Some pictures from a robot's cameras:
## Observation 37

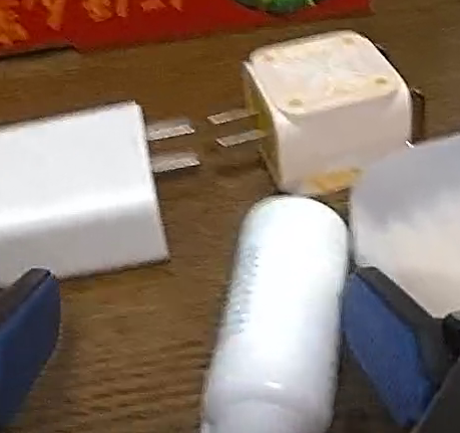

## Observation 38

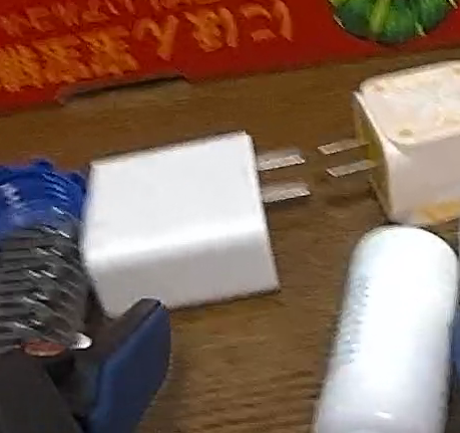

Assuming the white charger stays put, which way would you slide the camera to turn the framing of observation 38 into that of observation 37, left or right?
right
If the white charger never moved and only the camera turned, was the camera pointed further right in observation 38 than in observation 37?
no
